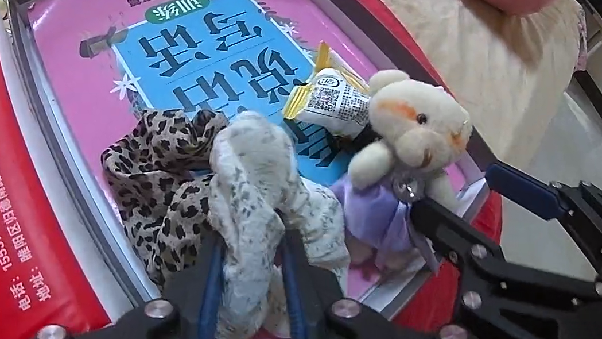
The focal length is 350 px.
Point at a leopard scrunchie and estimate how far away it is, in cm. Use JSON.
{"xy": [156, 185], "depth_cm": 15.6}
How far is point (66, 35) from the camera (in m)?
0.21
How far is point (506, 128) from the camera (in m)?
0.28
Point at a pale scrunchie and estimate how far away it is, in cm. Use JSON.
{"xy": [259, 203], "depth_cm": 11.9}
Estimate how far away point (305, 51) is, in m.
0.24
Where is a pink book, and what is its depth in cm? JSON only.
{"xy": [202, 23], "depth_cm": 23.8}
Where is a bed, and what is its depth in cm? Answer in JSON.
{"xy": [460, 46], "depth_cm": 31.0}
